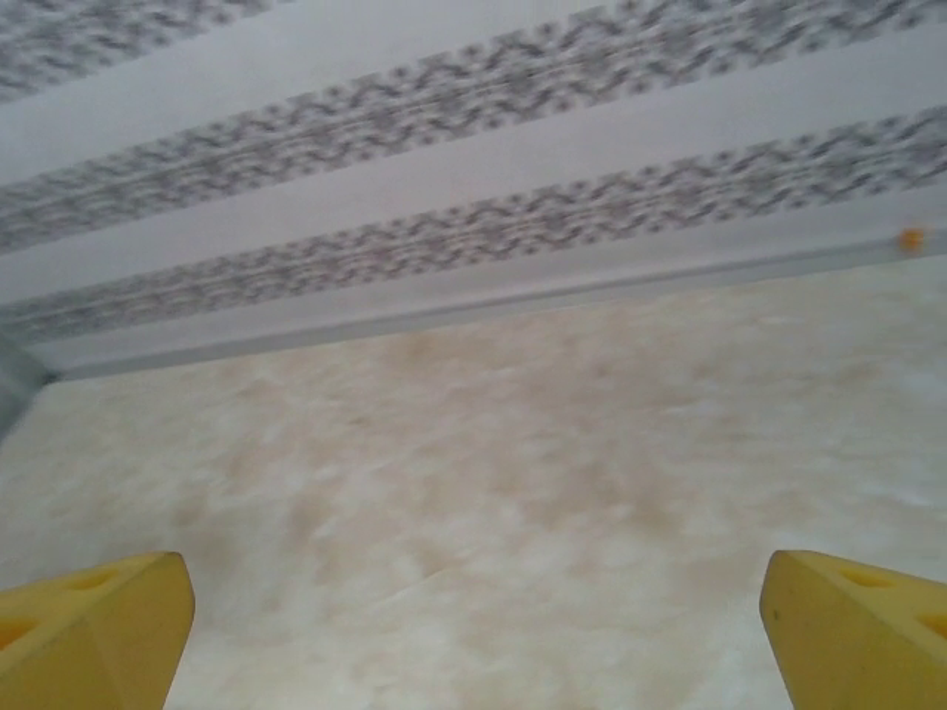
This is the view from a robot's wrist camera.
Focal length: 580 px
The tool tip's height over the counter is two hundred ninety-six millimetres.
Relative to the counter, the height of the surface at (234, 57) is two hundred eighty millimetres.
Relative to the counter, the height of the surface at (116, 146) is two hundred forty-three millimetres.
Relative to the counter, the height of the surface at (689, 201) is sixty-three millimetres.
